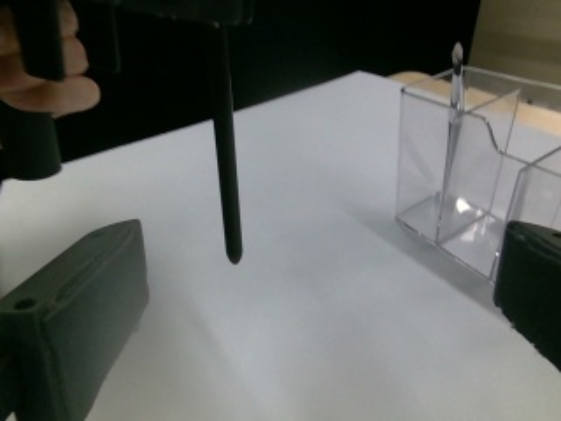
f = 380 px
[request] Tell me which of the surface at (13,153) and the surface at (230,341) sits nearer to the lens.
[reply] The surface at (13,153) is in front.
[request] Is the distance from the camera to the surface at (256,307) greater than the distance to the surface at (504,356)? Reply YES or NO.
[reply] YES
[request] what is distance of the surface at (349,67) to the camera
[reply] Looks like 101.8 centimeters.
